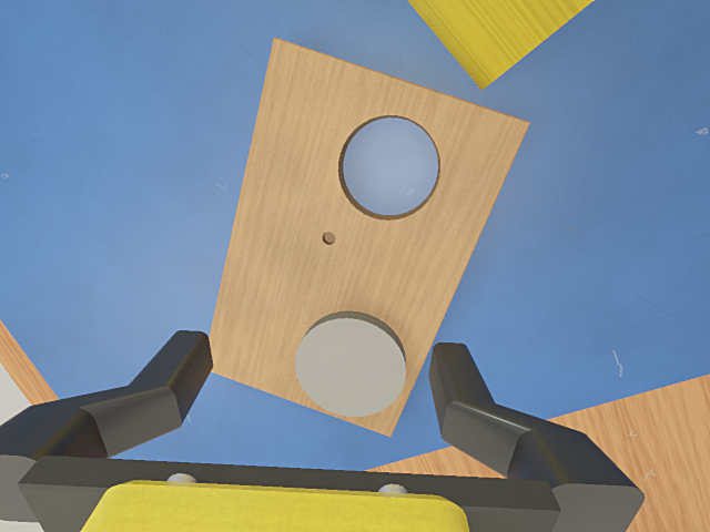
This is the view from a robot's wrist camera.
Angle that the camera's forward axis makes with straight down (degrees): 19
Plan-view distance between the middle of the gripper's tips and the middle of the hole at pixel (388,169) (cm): 5
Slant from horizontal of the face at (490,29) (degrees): 90
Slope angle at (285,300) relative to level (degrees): 0
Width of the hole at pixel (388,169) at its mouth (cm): 3
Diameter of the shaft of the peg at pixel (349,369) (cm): 4
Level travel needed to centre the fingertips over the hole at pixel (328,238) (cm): 3
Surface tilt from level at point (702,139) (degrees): 0
